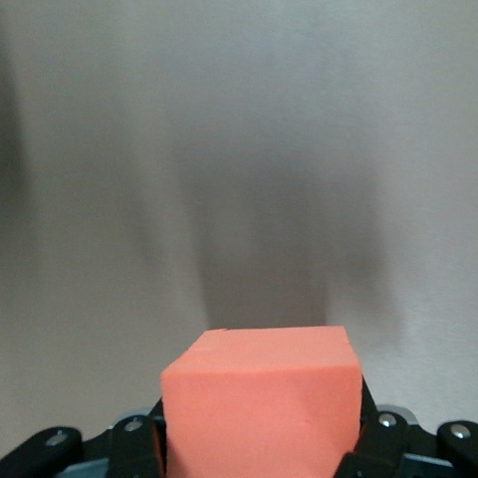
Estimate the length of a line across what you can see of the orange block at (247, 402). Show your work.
Actual size ≈ 5.9 cm
Edge pixels: (163, 402), (359, 402)
Size in the image = 359 − 163 = 196 px
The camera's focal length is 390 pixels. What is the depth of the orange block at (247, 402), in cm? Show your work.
Distance from the camera = focal length × actual size ÷ size in the image = 390 × 5.9 ÷ 196 = 11.7 cm
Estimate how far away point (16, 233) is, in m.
0.24
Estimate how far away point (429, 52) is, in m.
0.22
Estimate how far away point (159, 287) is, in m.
0.23
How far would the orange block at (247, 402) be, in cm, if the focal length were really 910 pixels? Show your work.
Distance from the camera = focal length × actual size ÷ size in the image = 910 × 5.9 ÷ 196 = 27.4 cm
